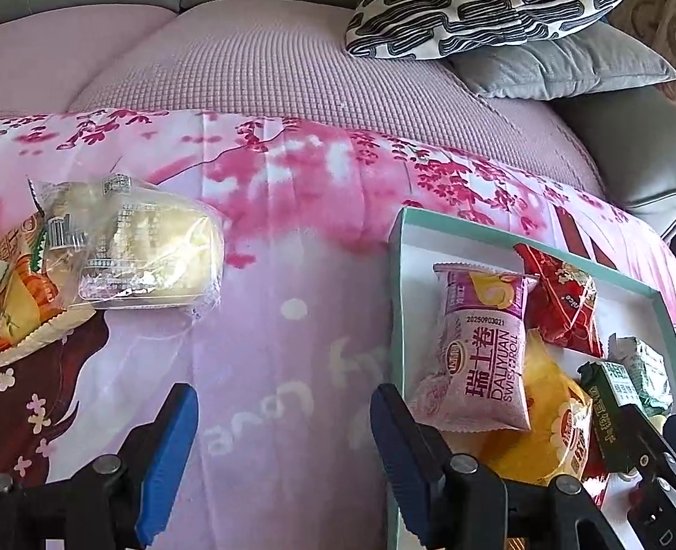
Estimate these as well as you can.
How far away from the viewer does the surface at (277, 79) sit in mm? Use a full sentence. -> Measured from the camera, the surface at (277, 79) is 368 millimeters away.
How far away from the viewer does the surface at (458, 3) sit in mm? Use a full sentence. -> Measured from the camera, the surface at (458, 3) is 367 millimeters away.
How far away from the viewer does the teal-rimmed tray at (397, 303) sit in mm? Use a full sentence. -> Measured from the camera, the teal-rimmed tray at (397, 303) is 193 millimeters away.
How far away from the viewer does the orange-yellow packet at (29, 303) sit in mm? Use a full sentence. -> Measured from the camera, the orange-yellow packet at (29, 303) is 131 millimeters away.
How far away from the viewer does the surface at (348, 520) sit in mm? Use a full sentence. -> Measured from the camera, the surface at (348, 520) is 143 millimeters away.
